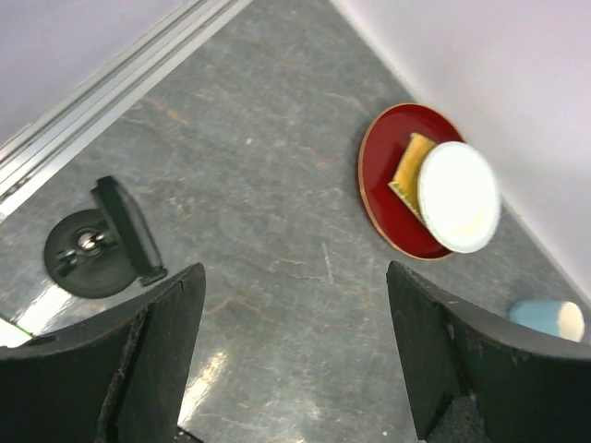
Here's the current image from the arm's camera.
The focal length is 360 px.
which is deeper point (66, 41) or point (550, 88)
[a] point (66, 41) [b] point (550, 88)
b
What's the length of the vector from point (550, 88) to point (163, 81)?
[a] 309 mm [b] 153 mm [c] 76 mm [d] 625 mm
d
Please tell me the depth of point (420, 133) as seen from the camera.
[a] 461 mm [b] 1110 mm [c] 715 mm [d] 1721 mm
c
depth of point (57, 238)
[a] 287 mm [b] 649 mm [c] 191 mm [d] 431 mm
d
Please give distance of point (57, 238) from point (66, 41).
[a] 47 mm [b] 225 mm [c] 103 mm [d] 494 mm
b
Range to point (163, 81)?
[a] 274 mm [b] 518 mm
b
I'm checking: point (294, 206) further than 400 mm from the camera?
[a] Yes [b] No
a
